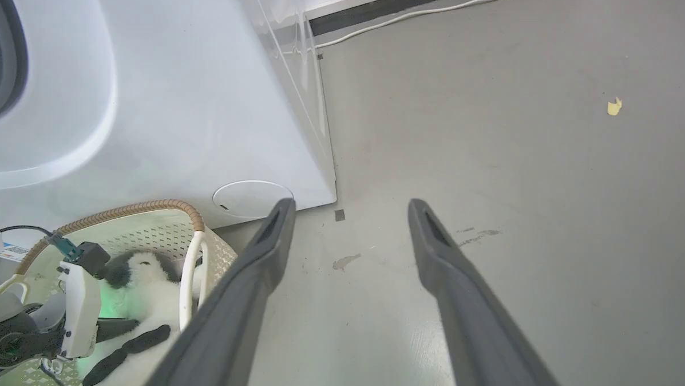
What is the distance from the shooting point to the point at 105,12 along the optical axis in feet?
0.704

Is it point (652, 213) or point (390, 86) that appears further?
point (390, 86)

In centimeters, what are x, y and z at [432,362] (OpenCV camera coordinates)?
(11.3, 21.2, 33.3)

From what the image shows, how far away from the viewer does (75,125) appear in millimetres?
297

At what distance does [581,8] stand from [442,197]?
0.558 meters

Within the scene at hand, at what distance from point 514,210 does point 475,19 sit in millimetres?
483

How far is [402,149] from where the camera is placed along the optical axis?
0.516 m

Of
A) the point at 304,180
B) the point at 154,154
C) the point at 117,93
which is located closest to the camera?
the point at 117,93

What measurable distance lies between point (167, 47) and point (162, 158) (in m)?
0.135

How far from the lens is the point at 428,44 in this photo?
646 mm

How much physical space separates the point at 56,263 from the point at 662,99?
3.315 ft

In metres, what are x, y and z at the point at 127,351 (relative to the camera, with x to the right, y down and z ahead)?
(-0.332, 0.244, 0.411)

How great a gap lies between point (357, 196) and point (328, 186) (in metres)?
0.088

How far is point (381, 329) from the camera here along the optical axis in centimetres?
37.1

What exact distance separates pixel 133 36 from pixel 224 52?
0.227 feet

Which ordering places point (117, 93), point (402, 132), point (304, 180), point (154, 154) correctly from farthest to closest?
1. point (402, 132)
2. point (304, 180)
3. point (154, 154)
4. point (117, 93)

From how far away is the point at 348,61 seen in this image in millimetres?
684

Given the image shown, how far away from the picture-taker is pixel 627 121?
1.469ft

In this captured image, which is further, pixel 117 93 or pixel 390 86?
pixel 390 86

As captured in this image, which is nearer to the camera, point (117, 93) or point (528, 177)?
point (117, 93)

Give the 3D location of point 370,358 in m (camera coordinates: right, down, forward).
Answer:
(0.037, 0.217, 0.353)

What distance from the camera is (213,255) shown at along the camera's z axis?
37.1 centimetres

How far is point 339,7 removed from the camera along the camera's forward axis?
708 millimetres
